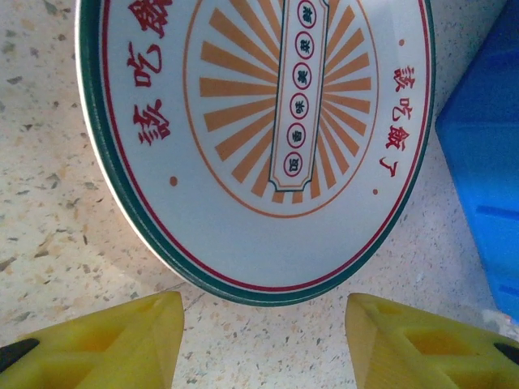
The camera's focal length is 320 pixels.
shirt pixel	no shirt in this image
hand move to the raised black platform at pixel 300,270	no raised black platform in view
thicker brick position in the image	no thicker brick visible
tool-frame planar TCP move to the sunburst plate at pixel 268,138	0.001 m right / 0.034 m up
